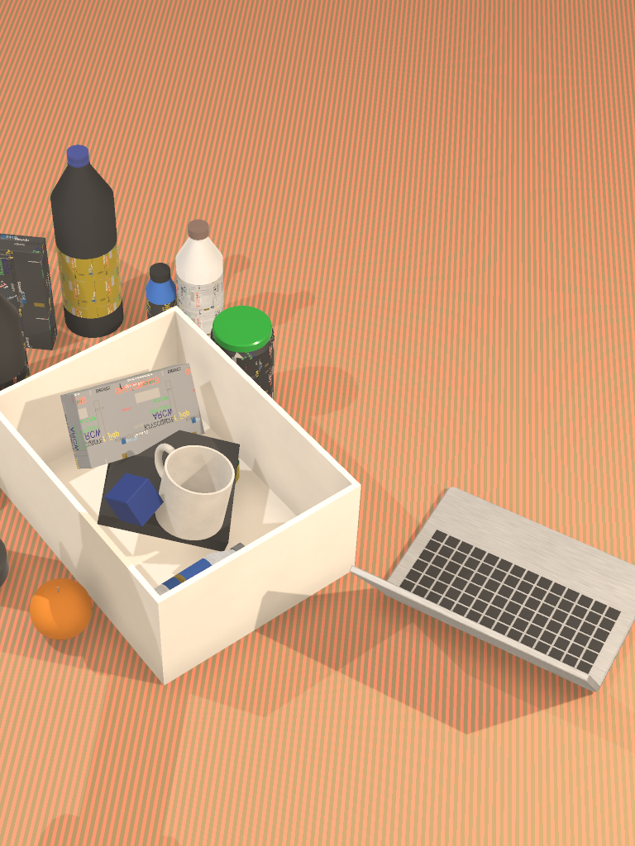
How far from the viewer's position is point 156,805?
1.79 meters

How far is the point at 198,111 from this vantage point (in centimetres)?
269.6

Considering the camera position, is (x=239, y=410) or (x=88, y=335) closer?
(x=239, y=410)

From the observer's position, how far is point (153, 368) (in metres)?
2.15

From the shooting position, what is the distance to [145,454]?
2.03m

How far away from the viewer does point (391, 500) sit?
2.11m

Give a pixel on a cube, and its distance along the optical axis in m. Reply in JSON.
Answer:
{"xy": [134, 499], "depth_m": 1.896}

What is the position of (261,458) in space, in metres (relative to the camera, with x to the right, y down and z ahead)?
(-0.075, 0.047, 2.089)

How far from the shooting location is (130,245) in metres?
2.45

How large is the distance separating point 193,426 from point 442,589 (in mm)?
400

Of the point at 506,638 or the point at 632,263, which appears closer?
the point at 506,638

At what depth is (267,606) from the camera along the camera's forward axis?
6.365ft

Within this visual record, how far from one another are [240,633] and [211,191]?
89.2 centimetres

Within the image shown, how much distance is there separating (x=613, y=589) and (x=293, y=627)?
41.8 centimetres

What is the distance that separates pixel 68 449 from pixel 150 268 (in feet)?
0.97

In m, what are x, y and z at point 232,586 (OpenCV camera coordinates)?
(-0.102, 0.197, 1.856)

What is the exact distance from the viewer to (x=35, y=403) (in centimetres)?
203.7

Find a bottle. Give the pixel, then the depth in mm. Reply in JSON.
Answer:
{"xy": [87, 248], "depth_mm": 2176}

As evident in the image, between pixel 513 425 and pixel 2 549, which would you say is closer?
pixel 2 549
